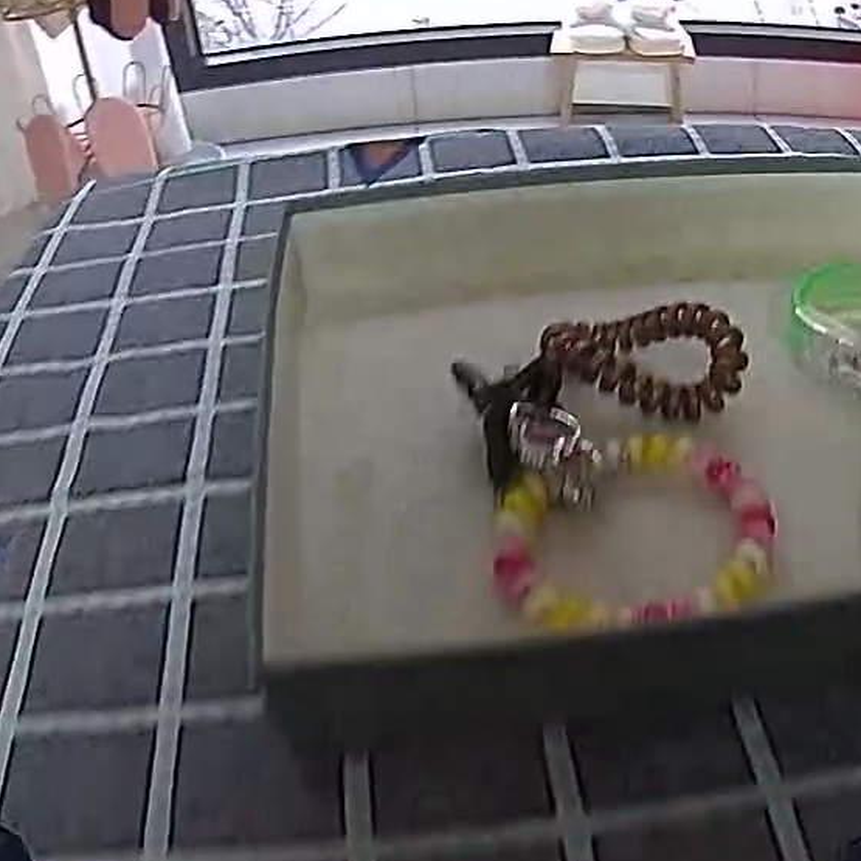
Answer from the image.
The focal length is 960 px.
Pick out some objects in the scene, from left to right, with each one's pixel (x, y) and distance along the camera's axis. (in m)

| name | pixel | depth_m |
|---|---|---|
| pink and yellow bracelet | [528, 498] | 0.237 |
| brown beaded bracelet | [591, 352] | 0.263 |

